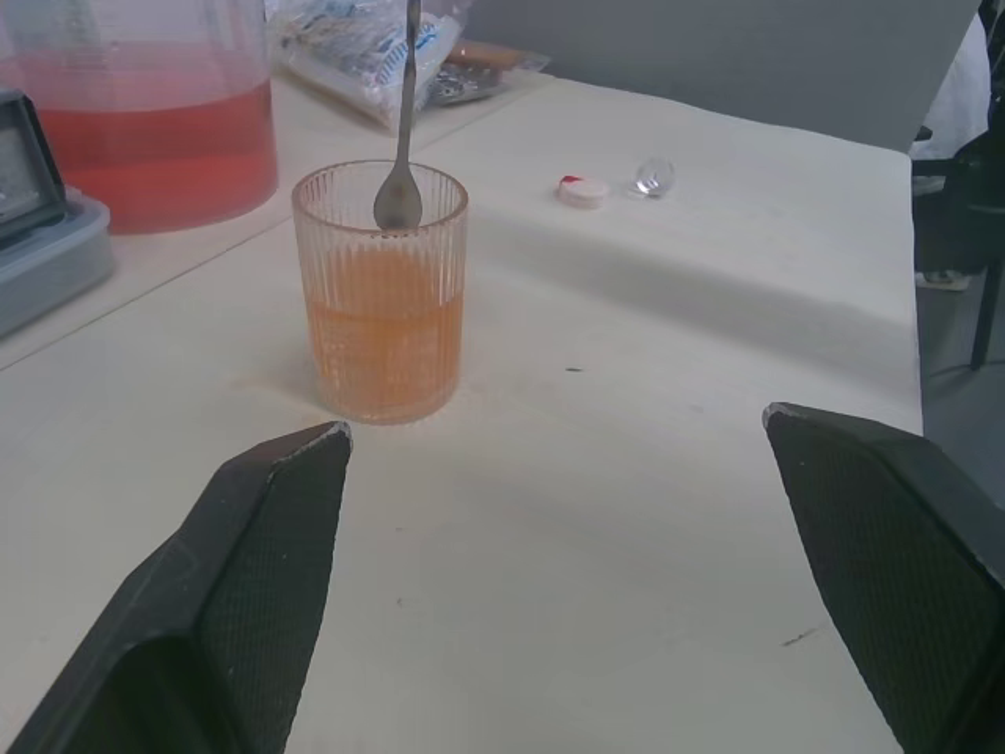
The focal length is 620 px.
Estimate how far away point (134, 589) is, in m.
0.06
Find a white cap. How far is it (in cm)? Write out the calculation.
Pixel: (577, 192)
Edges: (558, 189), (606, 197)
Size in pixels = √((606 - 558)² + (197 - 189)²) = 49 px
Physical size ≈ 3.6 cm
Distance from the camera = focal length · physical size / size in pixels = 620 · 3.6 / 49 = 45.6 cm
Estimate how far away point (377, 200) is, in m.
0.26
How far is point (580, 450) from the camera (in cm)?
26.7
